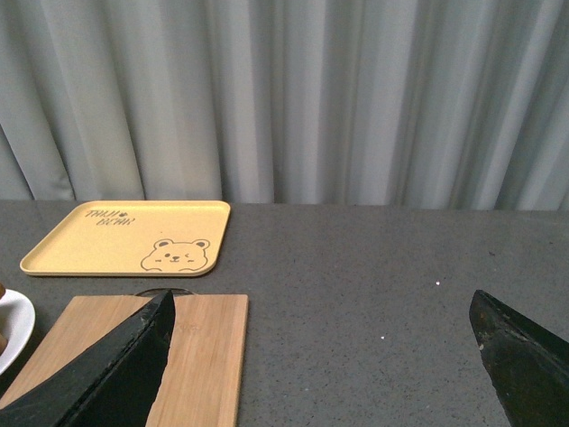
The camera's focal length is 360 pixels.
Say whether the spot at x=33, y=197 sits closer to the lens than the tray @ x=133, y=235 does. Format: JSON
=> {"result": false}
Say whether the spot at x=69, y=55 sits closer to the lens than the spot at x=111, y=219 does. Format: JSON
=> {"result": true}
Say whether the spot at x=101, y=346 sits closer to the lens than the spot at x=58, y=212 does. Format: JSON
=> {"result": true}
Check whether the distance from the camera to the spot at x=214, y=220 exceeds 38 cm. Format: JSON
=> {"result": true}
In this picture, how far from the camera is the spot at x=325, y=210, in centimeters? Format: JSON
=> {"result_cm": 73.0}
